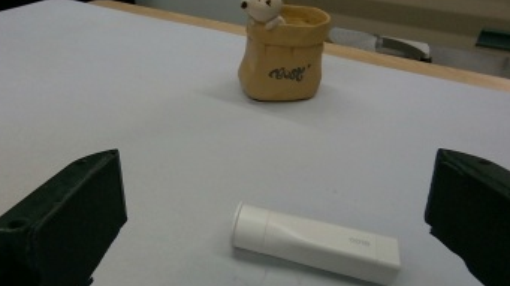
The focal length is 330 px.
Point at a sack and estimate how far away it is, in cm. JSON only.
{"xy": [283, 53], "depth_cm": 28.9}
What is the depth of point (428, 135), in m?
0.28
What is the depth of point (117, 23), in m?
0.52
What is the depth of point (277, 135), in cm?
27.7
